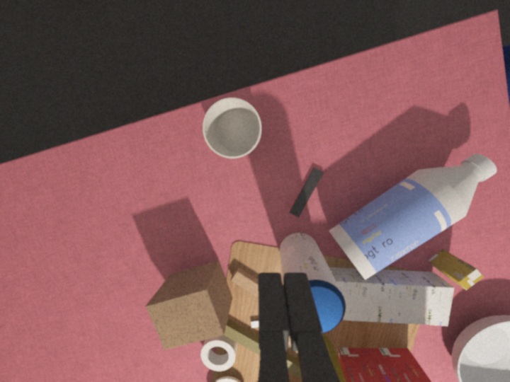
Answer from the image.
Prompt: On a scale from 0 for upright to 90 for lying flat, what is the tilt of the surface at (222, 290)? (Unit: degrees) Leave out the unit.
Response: 0

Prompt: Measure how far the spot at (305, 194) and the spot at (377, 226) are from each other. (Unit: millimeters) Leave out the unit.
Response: 96

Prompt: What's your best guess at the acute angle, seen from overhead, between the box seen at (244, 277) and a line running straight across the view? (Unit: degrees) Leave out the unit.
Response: 33

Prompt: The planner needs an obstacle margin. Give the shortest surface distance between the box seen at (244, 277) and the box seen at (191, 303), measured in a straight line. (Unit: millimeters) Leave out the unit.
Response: 10

